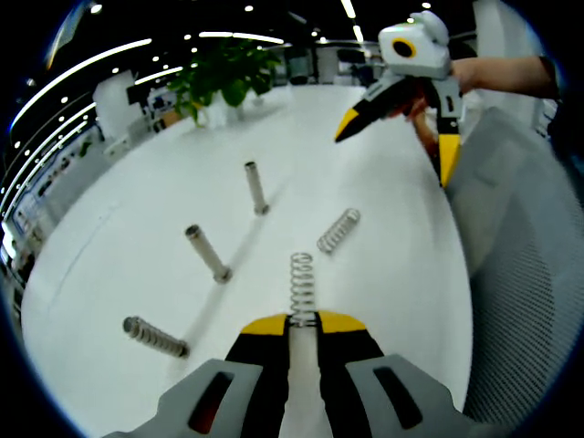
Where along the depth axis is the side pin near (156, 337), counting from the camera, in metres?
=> Close to 0.081 m.
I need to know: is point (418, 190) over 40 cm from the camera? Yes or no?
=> no
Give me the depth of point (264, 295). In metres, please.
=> Depth: 0.141 m.
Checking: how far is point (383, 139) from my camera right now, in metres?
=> About 0.344 m.
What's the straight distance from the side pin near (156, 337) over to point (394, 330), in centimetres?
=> Approximately 15.8 cm.
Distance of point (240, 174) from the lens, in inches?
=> About 10.9 in from the camera.
